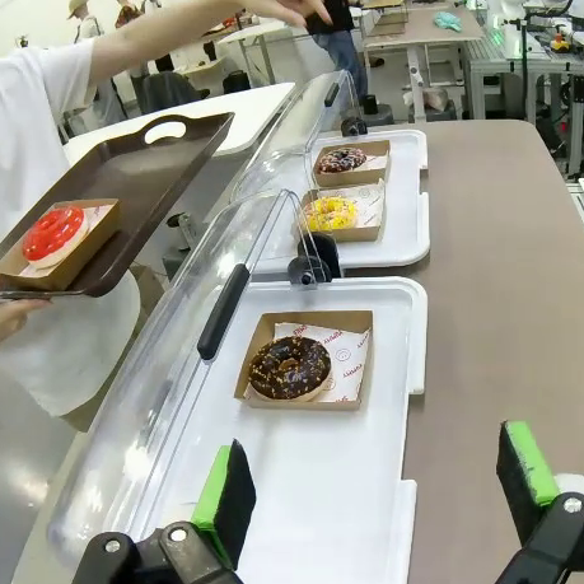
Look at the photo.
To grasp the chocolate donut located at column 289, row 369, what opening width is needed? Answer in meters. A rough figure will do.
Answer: 0.09
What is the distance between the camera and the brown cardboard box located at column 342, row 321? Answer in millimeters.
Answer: 558
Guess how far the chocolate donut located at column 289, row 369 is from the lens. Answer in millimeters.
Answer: 506
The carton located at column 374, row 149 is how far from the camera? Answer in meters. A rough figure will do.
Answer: 0.90
